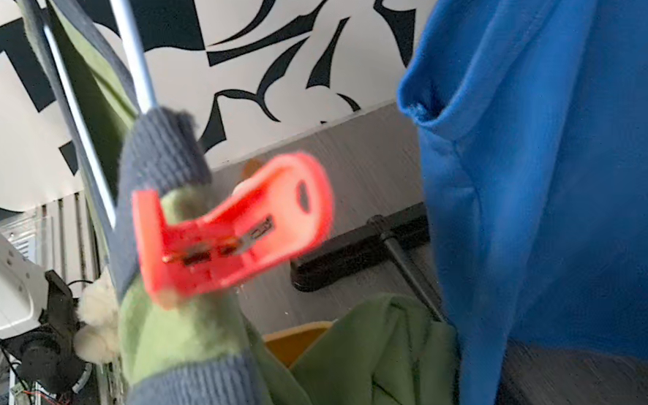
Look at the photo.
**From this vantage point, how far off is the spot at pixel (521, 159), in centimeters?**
Roughly 29.6 centimeters.

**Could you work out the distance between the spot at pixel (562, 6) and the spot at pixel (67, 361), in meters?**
It comes to 0.511 meters.

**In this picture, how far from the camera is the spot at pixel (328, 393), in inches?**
Approximately 17.6 inches.

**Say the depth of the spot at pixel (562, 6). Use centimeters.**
24.5 centimeters from the camera.

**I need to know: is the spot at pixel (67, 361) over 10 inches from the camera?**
Yes

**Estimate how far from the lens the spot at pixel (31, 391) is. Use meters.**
The camera is 0.497 meters from the spot at pixel (31, 391).

